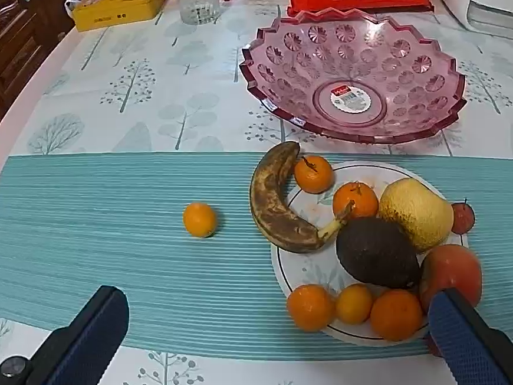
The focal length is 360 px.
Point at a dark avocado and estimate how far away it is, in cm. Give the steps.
Location: (373, 251)
Opposite edges: (377, 288), (380, 218)
Size in pixels = sqrt((380 - 377)^2 + (288 - 218)^2) = 70 px
True size ≈ 6.0 cm
Depth = focal length * true size / size in pixels = 360 * 6.0 / 70 = 30.9 cm
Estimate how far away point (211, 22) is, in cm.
60.7
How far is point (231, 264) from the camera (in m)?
0.339
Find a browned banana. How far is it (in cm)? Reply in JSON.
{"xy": [270, 201], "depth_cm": 34.2}
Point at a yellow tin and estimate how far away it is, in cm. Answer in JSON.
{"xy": [117, 3], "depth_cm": 60.0}
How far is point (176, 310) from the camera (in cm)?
31.2
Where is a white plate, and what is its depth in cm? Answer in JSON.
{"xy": [306, 268], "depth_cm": 33.4}
